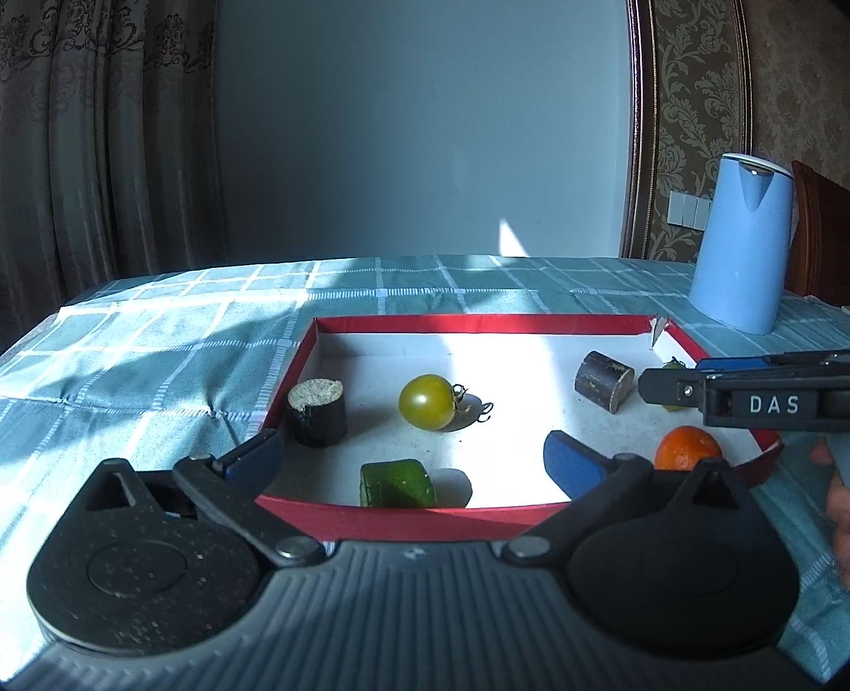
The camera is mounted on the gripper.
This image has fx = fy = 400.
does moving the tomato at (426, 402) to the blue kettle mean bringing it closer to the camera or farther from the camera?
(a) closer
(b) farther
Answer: b
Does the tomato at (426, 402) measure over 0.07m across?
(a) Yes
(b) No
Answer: b
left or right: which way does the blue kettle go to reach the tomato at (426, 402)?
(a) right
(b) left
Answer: b
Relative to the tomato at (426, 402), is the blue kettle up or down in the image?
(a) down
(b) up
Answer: b
